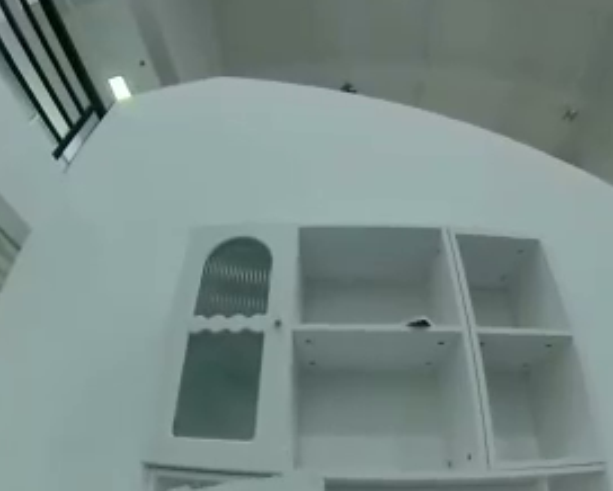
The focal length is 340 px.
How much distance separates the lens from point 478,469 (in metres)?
0.50

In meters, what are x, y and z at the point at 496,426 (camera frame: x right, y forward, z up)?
(0.523, 0.750, -0.451)

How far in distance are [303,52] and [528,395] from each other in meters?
4.59

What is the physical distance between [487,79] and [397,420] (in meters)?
4.82

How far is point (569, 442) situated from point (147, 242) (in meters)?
1.54

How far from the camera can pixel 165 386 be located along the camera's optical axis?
0.65m

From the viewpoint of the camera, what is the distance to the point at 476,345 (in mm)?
681

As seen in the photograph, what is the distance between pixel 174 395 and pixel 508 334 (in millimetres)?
757

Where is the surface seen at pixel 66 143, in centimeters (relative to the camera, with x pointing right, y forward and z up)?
(-155.3, 208.1, 77.6)

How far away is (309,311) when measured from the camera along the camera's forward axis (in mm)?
1025

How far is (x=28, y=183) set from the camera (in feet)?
5.04

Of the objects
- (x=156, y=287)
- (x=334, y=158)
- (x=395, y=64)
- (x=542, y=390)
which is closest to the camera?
(x=542, y=390)

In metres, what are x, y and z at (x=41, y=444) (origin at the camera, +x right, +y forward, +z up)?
(-0.868, 0.788, -0.572)

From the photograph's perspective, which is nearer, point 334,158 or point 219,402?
point 219,402

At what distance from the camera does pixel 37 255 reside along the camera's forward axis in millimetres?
1403

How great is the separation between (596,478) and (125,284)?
1547mm

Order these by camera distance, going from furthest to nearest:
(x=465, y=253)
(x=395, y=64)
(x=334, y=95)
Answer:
(x=395, y=64), (x=334, y=95), (x=465, y=253)

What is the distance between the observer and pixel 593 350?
0.89 metres

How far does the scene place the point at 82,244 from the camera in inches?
54.93

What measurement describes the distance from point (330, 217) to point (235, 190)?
0.44 m

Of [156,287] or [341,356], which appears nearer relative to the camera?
[341,356]

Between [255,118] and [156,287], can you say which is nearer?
[156,287]

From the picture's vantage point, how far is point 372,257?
3.317ft
